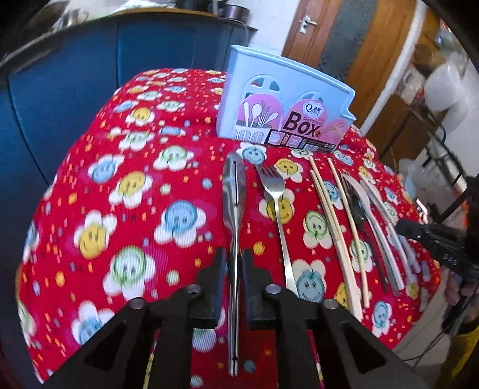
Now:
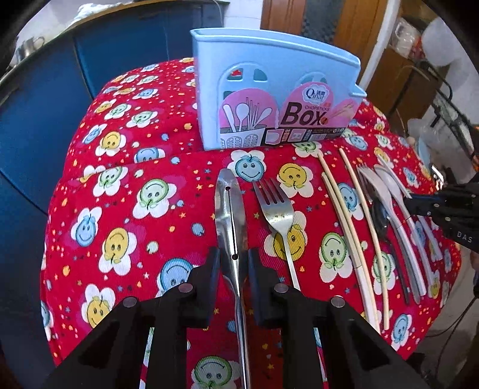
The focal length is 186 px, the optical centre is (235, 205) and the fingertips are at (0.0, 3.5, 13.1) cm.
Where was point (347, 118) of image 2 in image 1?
[337, 136]
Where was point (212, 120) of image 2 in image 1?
[232, 113]
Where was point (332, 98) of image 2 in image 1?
[325, 115]
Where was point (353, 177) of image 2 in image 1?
[337, 179]
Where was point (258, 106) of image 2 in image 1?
[268, 109]
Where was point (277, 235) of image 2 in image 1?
[270, 201]
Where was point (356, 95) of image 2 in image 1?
[346, 116]
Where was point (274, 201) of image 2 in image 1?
[271, 175]
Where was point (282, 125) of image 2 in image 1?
[283, 129]
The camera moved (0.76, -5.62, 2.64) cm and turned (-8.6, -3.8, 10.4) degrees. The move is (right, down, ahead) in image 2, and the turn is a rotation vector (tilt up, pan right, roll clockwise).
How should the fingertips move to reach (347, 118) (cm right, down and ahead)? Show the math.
Same point in image 1: (337, 136)
Lens distortion: large, but it mostly cancels out here
Without the rotation = (337, 136) rotated by (8.6, 3.8, -10.4) degrees = (344, 77)
Disparity in y = 77 − 118 = -41 px
Pixels from centre = 77 − 205 = -128 px
Depth = (focal length × move down − pixels from centre × move ahead) / disparity = (186 × (-5.62) − (-128) × 2.64) / (-41) = (-1045.32 − (-337.92)) / (-41) = -707.4 / (-41) = 17.3 cm
Right of the camera ≈ 13.3 cm
Down from the camera ≈ -10.3 cm
Offset = (right, down, depth) − fingertips = (13.3, -10.3, 17.3) − (0.0, 3.5, 13.1) = (13.3, -13.8, 4.2) cm
Between the fingers? no
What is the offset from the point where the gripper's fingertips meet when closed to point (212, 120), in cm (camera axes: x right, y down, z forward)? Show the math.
Same point in image 1: (232, 113)
Lens distortion: too large to triangulate
Estimated depth ≈ 14.7 cm
Right of the camera ≈ -2.0 cm
Down from the camera ≈ -7.3 cm
Offset = (right, down, depth) − fingertips = (-2.0, -7.3, 14.7) − (0.0, 3.5, 13.1) = (-2.0, -10.8, 1.6) cm
Between the fingers? no
